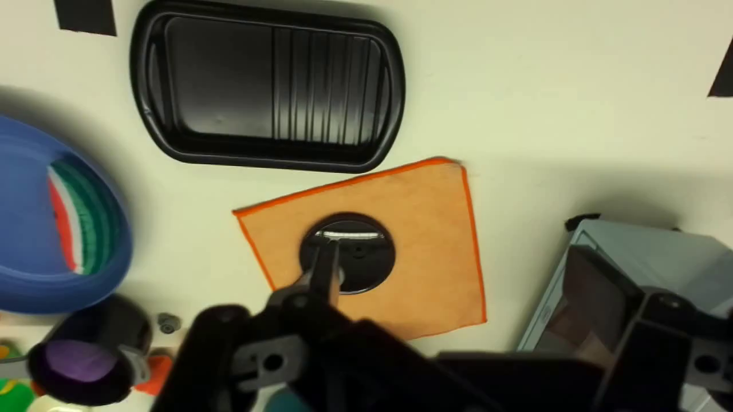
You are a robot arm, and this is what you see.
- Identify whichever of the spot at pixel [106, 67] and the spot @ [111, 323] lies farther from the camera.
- The spot @ [111, 323].
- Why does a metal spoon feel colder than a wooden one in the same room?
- Metal conducts heat away from your hand faster than wood does.
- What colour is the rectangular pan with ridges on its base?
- black
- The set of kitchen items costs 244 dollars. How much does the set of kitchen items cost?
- 244 dollars
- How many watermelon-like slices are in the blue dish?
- one
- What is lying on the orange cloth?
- a round black lid-like disc
